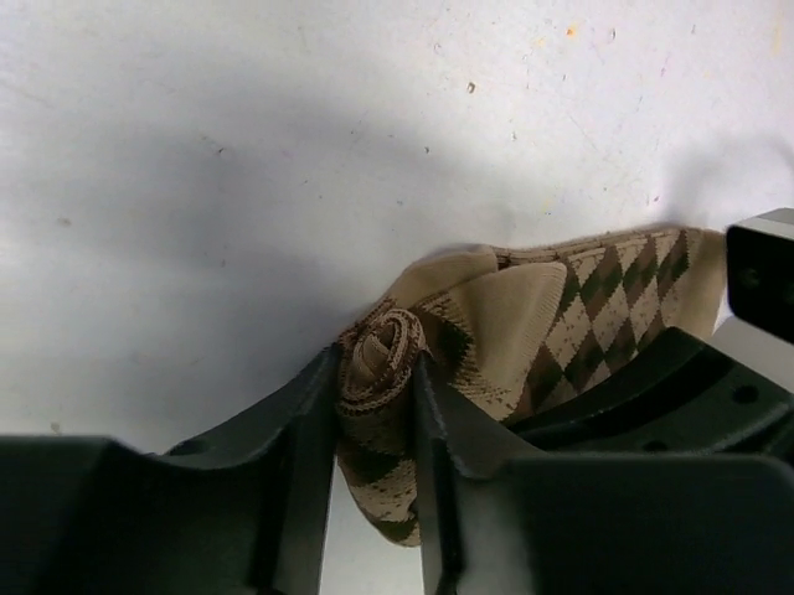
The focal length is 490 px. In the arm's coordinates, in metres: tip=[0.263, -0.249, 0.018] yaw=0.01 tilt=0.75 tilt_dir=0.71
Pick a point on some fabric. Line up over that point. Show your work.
Fabric: at (527, 327)
Where the gripper would land: (375, 358)
Error right in the picture: about 0.054 m
Error up in the picture: about 0.000 m
Picture right, in the arm's axes = (cos(yaw), sin(yaw)) = (cos(0.01), sin(0.01)) = (1.000, 0.010)
Picture up, in the arm's axes = (-sin(yaw), cos(yaw)) = (-0.010, 1.000)
Move = error right * picture right + error up * picture up = 0.054 * (1.000, 0.010) + 0.000 * (-0.010, 1.000) = (0.054, 0.001) m
New position = tip + move = (0.263, -0.249) + (0.054, 0.001) = (0.317, -0.248) m
Distance to move = sqrt(0.054^2 + 0.001^2) = 0.054 m
Already lined up (within 0.02 m)? 0.054 >= 0.02, so no
